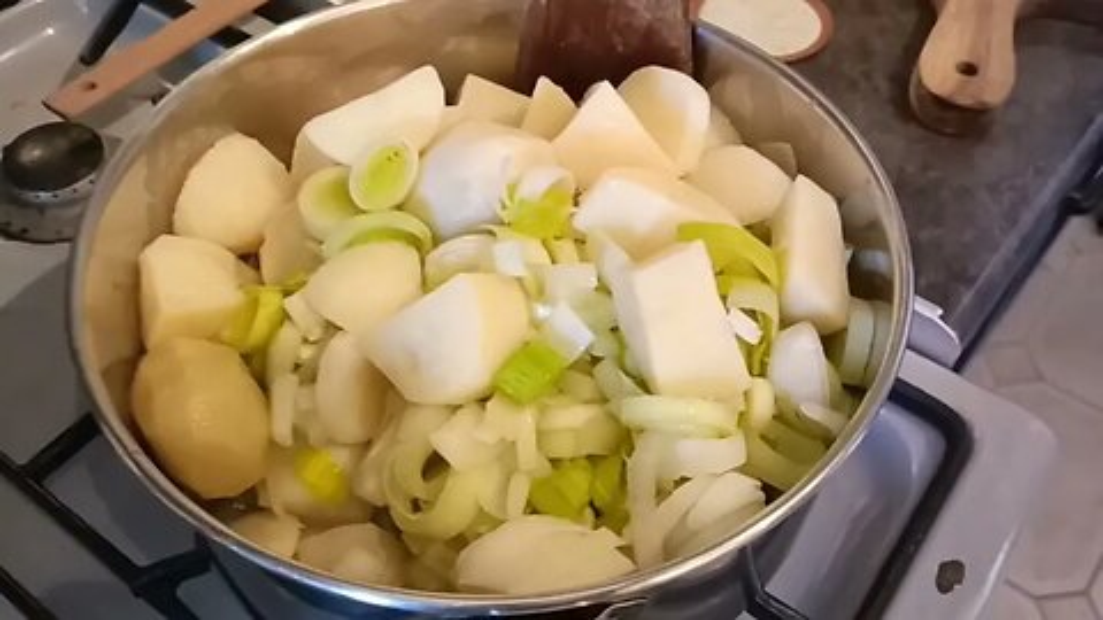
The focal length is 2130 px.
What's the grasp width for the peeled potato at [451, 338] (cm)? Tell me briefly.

The peeled potato at [451, 338] is approximately 3.5 centimeters in width.

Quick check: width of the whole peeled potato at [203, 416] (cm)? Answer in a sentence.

From the image, the width of the whole peeled potato at [203, 416] is estimated at 5.1 centimeters.

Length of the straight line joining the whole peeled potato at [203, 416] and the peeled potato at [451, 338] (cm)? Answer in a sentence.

A straight line from the whole peeled potato at [203, 416] to the peeled potato at [451, 338] would be 7.9 centimeters long.

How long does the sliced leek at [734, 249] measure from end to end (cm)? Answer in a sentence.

Taking its longest dimension, the sliced leek at [734, 249] measures about 3.5 centimeters.

